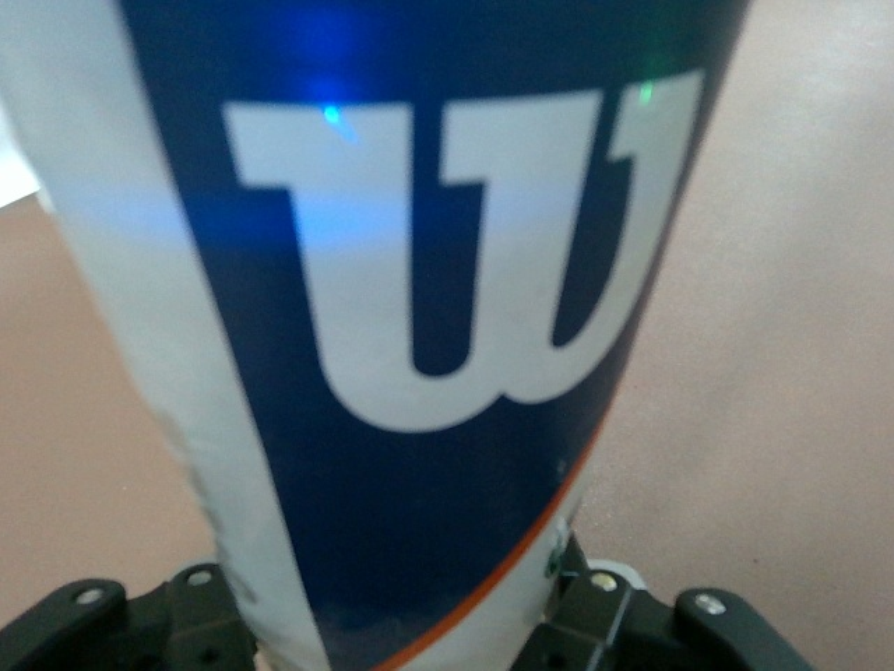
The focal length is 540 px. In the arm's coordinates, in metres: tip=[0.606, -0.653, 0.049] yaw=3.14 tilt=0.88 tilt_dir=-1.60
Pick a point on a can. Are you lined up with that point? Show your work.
Can: at (365, 229)
Where the gripper would land if it went straight down: (422, 606)
Error right in the image ≈ -0.001 m
Error up in the image ≈ -0.024 m (measured parallel to the ground, though from here the point appears above the landing spot)
Image right, in the arm's axes = (cos(yaw), sin(yaw)) = (cos(3.14), sin(3.14)) = (-1.000, 0.002)
Image up, in the arm's axes = (-sin(yaw), cos(yaw)) = (-0.002, -1.000)
Move = error right * image right + error up * image up = -0.001 * (-1.000, 0.002) + (-0.024) * (-0.002, -1.000) = (0.001, 0.024) m
Target = tip + move = (0.606, -0.653) + (0.001, 0.024) = (0.607, -0.629) m
Distance to move = sqrt(0.001^2 + 0.024^2) = 0.024 m
Lined up (within 0.02 m)? 0.024 >= 0.02, so no
